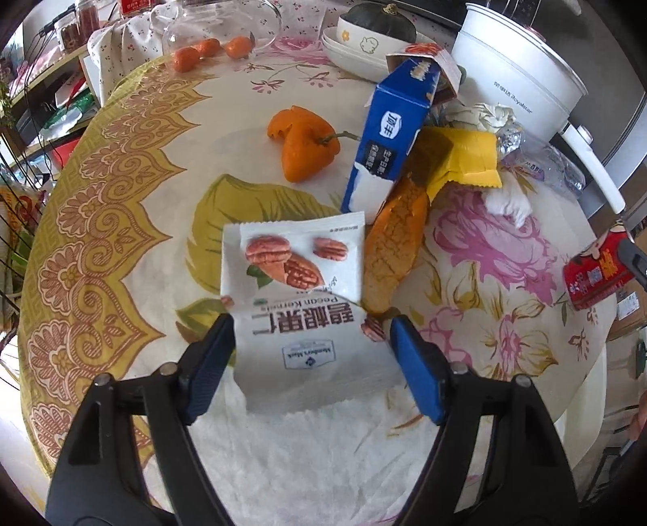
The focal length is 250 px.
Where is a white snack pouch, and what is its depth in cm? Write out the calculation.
Location: (275, 260)
Edges: (222, 259), (362, 257)
Size in the image = √((362 - 222)² + (259 - 257)²) = 140 px
Physical size ≈ 6.8 cm
Depth = focal length × physical size / size in the image = 250 × 6.8 / 140 = 12.1 cm
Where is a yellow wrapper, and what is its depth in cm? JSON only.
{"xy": [443, 155], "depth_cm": 11.8}
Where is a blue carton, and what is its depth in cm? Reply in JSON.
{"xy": [403, 97], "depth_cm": 8.1}
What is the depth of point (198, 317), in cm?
11.7
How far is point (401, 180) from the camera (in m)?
0.137
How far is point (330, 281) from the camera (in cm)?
11.6
